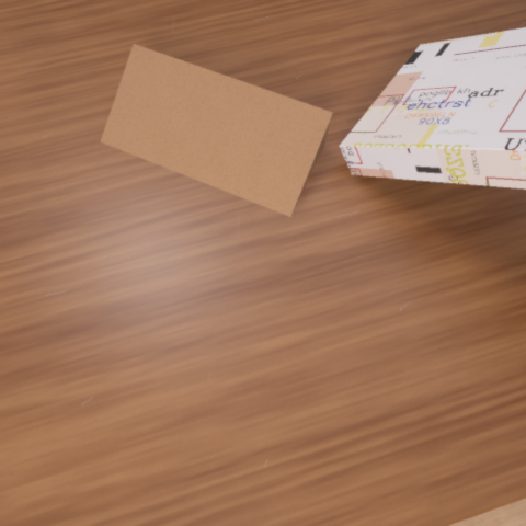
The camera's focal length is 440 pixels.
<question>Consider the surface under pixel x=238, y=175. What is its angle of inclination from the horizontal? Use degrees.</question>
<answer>28</answer>
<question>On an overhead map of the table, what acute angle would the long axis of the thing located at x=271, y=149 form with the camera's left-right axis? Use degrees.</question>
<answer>24</answer>
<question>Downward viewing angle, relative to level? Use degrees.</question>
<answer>67</answer>
